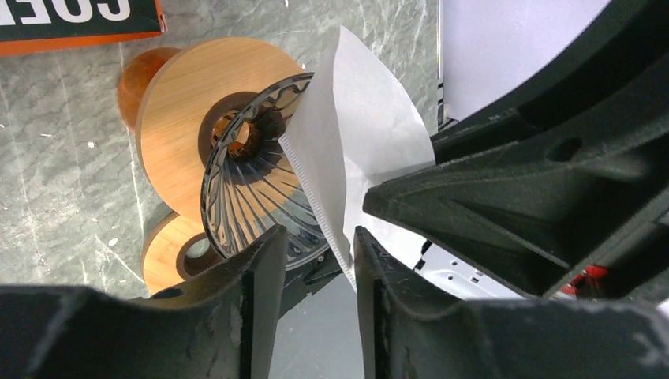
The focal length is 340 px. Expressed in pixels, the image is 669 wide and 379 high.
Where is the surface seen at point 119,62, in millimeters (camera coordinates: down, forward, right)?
(-105, 274, -174)

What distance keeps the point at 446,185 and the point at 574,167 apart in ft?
0.133

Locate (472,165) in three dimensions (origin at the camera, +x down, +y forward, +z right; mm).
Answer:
(-9, 117, 48)

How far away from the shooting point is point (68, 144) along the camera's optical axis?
0.888 ft

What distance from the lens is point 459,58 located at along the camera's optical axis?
0.565 meters

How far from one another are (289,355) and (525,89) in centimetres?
56.1

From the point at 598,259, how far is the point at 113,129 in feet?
1.098

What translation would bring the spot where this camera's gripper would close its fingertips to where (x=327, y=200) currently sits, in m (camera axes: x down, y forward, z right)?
(-0.014, 0.008, 0.003)

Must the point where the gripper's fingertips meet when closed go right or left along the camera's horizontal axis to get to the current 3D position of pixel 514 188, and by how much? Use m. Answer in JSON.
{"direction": "right", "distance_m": 0.069}

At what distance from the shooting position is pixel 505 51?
0.515 meters

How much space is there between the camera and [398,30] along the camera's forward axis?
0.470m

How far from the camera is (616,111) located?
0.089 meters

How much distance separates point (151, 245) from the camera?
321mm

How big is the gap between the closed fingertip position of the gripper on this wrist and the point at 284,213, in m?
0.091

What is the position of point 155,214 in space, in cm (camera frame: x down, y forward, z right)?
(2.3, 33.8, -17.7)

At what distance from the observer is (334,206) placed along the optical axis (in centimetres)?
15.5

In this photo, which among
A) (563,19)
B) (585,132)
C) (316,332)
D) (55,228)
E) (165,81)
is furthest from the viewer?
(316,332)

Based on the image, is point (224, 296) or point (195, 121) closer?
point (224, 296)

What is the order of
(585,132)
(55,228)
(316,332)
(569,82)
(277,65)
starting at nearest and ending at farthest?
(585,132) → (569,82) → (277,65) → (55,228) → (316,332)

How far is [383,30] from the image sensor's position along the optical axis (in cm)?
45.0

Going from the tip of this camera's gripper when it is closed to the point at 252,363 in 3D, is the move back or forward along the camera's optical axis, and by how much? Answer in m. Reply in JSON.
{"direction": "back", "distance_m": 0.060}

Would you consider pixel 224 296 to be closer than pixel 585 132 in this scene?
Yes

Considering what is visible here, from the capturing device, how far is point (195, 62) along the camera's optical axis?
180 mm

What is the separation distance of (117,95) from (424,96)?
17.43 inches

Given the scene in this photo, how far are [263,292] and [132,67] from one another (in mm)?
259

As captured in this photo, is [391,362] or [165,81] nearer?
[391,362]

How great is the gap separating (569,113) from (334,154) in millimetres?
87
